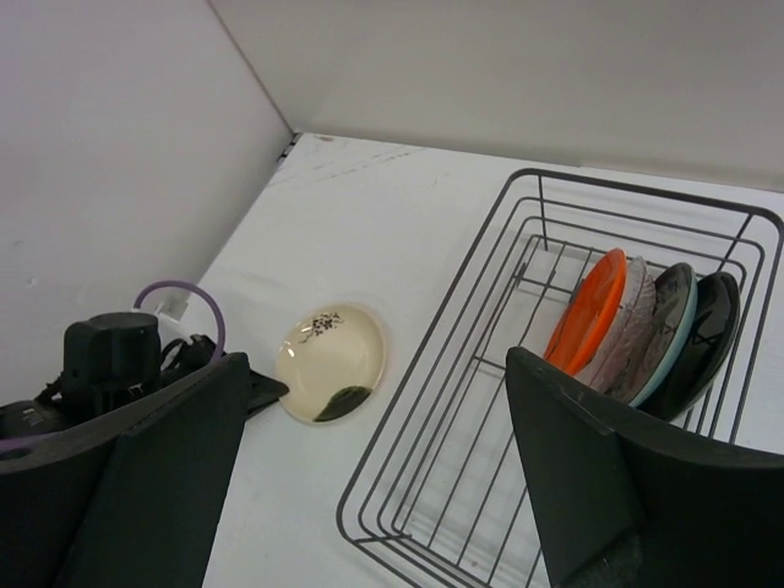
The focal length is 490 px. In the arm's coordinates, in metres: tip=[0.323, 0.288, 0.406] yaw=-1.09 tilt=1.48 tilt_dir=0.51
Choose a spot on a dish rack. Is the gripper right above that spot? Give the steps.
Dish rack: at (434, 505)
Where the gripper would land: (512, 540)
Error right in the picture ≈ -0.073 m
Error up in the picture ≈ 0.036 m
Picture right, in the arm's axes = (cos(yaw), sin(yaw)) = (cos(-1.09), sin(-1.09)) = (0.462, -0.887)
Picture up, in the arm's axes = (-sin(yaw), cos(yaw)) = (0.887, 0.462)
Move = error right × picture right + error up × picture up = -0.073 × (0.462, -0.887) + 0.036 × (0.887, 0.462) = (-0.002, 0.081) m
New position = tip + move = (0.323, 0.288) + (-0.002, 0.081) = (0.321, 0.369) m
Length of the move = √((-0.002)² + 0.081²) = 0.081 m
Lined up (within 0.02 m)? 0.081 ≥ 0.02, so no
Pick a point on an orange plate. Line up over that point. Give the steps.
Orange plate: at (581, 337)
Where the gripper would land: (512, 540)
Error right in the picture ≈ 0.090 m
Error up in the picture ≈ 0.135 m
Picture right, in the arm's axes = (cos(yaw), sin(yaw)) = (cos(-1.09), sin(-1.09)) = (0.462, -0.887)
Picture up, in the arm's axes = (-sin(yaw), cos(yaw)) = (0.887, 0.462)
Move = error right × picture right + error up × picture up = 0.090 × (0.462, -0.887) + 0.135 × (0.887, 0.462) = (0.161, -0.017) m
New position = tip + move = (0.323, 0.288) + (0.161, -0.017) = (0.484, 0.271) m
Length of the move = √(0.161² + (-0.017)²) = 0.162 m
Lined up before the move (within 0.02 m)? 0.162 ≥ 0.02, so no
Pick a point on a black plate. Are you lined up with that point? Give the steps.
Black plate: at (714, 327)
Where the gripper would land: (512, 540)
Error right in the picture ≈ 0.179 m
Error up in the picture ≈ 0.111 m
Picture right, in the arm's axes = (cos(yaw), sin(yaw)) = (cos(-1.09), sin(-1.09)) = (0.462, -0.887)
Picture up, in the arm's axes = (-sin(yaw), cos(yaw)) = (0.887, 0.462)
Move = error right × picture right + error up × picture up = 0.179 × (0.462, -0.887) + 0.111 × (0.887, 0.462) = (0.181, -0.107) m
New position = tip + move = (0.323, 0.288) + (0.181, -0.107) = (0.504, 0.181) m
Length of the move = √(0.181² + (-0.107)²) = 0.210 m
Lined up (within 0.02 m)? 0.210 ≥ 0.02, so no
